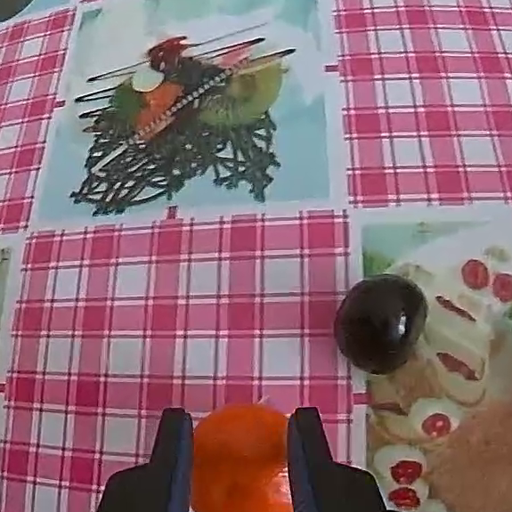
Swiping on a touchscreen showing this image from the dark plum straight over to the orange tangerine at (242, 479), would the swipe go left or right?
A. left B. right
A.
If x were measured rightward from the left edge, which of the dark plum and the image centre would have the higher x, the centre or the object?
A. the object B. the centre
A.
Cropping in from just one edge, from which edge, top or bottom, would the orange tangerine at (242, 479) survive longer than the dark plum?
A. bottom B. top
B.
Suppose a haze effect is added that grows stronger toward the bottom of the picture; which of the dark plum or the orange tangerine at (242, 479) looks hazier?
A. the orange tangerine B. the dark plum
A.
